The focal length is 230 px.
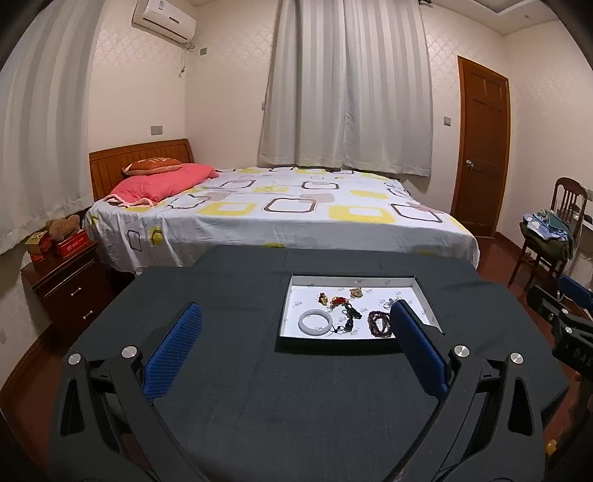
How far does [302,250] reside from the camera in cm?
79.0

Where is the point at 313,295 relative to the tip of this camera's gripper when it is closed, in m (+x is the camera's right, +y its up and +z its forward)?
(0.040, -0.099, 0.406)

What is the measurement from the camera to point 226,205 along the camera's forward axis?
100.7 centimetres

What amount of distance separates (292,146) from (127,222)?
62.35 inches

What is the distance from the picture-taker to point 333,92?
1739 mm

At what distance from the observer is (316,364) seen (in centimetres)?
35.8

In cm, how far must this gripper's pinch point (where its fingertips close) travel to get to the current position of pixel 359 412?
28.1

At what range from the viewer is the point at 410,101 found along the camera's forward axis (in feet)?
5.446

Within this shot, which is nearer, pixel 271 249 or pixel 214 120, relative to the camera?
pixel 271 249

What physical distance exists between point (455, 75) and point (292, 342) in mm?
2755

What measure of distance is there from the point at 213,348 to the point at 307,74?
215.4 cm

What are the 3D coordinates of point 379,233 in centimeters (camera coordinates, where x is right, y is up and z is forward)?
(29.4, 2.2, 78.1)

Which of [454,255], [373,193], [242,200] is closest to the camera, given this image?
[454,255]

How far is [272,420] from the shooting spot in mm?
257

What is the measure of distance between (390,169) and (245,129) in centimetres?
144.7

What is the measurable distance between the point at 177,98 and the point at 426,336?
8.729 feet

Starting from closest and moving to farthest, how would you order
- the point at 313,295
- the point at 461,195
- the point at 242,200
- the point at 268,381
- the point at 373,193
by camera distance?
1. the point at 268,381
2. the point at 313,295
3. the point at 242,200
4. the point at 373,193
5. the point at 461,195

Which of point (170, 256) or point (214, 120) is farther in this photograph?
point (214, 120)

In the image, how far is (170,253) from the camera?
900 mm

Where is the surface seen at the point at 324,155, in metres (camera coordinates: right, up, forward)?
(0.250, 0.773, 1.998)

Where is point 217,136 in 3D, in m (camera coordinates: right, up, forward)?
(-0.821, 1.067, 2.102)

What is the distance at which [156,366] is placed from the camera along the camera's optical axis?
0.066 metres

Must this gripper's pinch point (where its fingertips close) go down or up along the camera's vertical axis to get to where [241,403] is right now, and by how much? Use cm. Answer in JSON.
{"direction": "down", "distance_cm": 21.9}

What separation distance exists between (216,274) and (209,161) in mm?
1985

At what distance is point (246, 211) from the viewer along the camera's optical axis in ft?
3.063

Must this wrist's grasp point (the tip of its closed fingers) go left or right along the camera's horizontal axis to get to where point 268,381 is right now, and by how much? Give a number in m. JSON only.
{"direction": "left", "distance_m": 0.047}

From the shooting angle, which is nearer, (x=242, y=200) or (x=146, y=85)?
(x=242, y=200)
